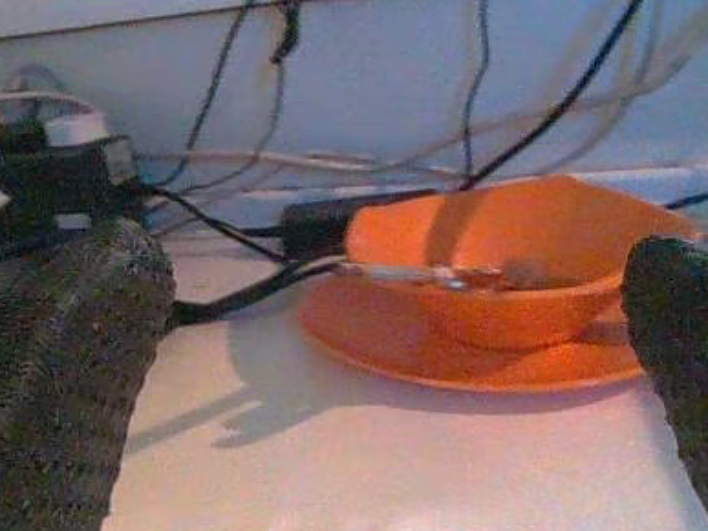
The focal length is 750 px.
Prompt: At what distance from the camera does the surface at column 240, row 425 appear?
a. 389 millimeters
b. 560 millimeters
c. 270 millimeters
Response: a. 389 millimeters

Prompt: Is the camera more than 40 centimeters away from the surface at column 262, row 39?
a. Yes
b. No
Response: a. Yes

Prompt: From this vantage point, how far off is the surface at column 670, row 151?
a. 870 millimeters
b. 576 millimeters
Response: b. 576 millimeters

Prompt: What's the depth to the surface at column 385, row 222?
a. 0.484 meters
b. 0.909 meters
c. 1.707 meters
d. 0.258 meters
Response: a. 0.484 meters

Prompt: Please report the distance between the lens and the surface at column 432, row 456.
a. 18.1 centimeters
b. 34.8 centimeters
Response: b. 34.8 centimeters

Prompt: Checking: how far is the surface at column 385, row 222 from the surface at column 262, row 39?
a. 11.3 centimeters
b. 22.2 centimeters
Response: b. 22.2 centimeters

